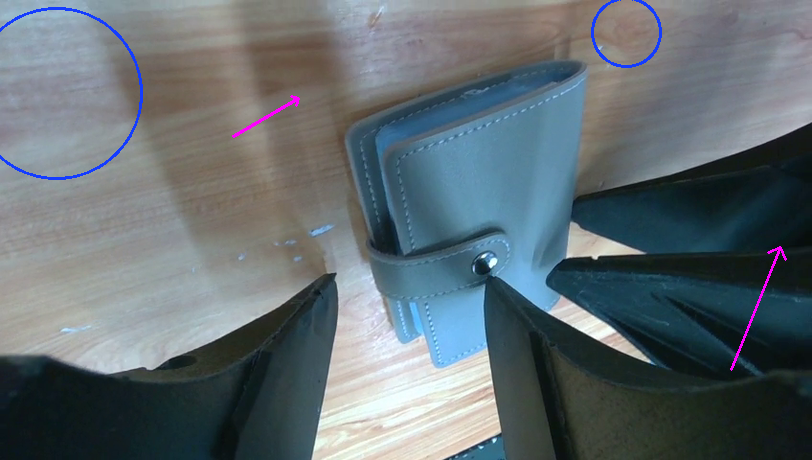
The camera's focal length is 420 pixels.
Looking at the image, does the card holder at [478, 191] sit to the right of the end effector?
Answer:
yes
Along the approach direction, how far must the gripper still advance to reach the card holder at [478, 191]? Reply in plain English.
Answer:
The remaining forward travel before the fingers are even with the card holder at [478, 191] is 1.0 centimetres.
